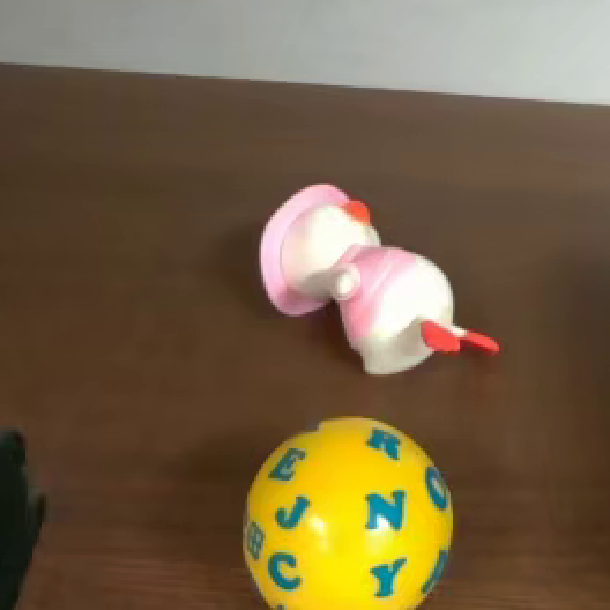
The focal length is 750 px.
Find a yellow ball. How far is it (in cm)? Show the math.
Location: (347, 514)
Endpoints: (246, 516), (451, 516)
Apparent size = 451 - 246 = 205 px
Physical size ≈ 6.5 cm
Distance = focal length * physical size / apparent size = 750 * 6.5 / 205 = 23.8 cm
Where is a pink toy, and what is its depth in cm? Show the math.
Location: (329, 264)
Endpoints: (272, 215), (432, 352)
Apparent size = sqrt((432 - 272)^2 + (352 - 215)^2) = 211 px
Physical size ≈ 10.1 cm
Distance = focal length * physical size / apparent size = 750 * 10.1 / 211 = 35.9 cm
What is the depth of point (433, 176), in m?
0.501
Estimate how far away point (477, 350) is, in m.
0.363
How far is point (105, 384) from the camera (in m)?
0.327
